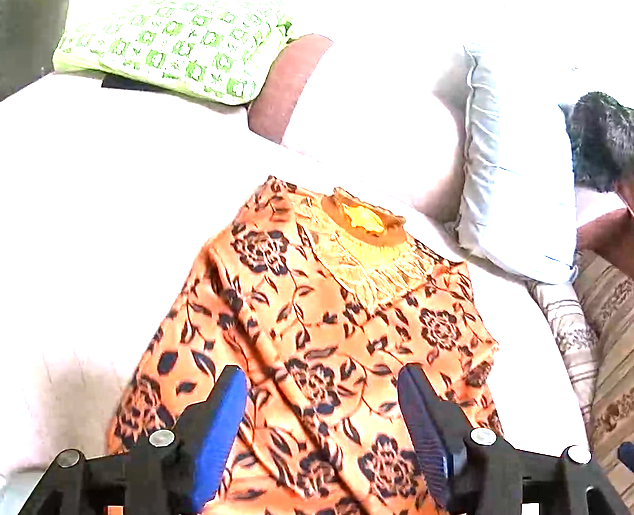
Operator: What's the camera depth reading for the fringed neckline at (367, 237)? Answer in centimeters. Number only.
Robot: 51.6
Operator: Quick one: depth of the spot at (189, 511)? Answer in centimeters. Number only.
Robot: 5.8
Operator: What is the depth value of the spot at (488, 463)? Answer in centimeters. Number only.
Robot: 6.1
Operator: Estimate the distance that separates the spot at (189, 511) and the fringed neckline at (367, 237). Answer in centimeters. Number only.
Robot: 47.9
